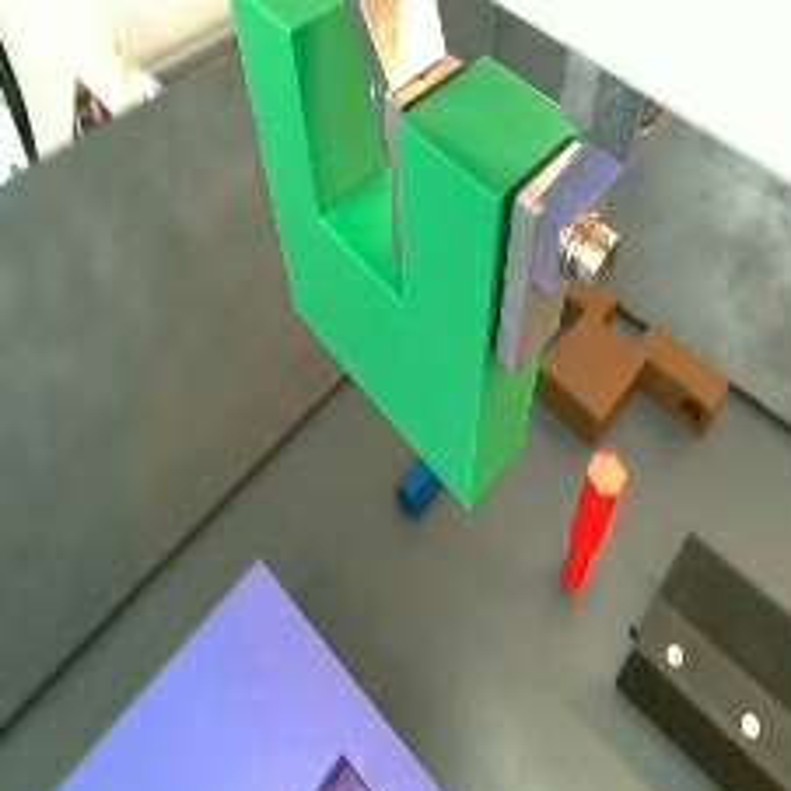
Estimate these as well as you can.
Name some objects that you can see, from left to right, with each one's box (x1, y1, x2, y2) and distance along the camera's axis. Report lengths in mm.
purple block: [532, 144, 626, 290]; 115 mm
brown block: [536, 284, 728, 444]; 440 mm
red peg: [564, 452, 626, 592]; 309 mm

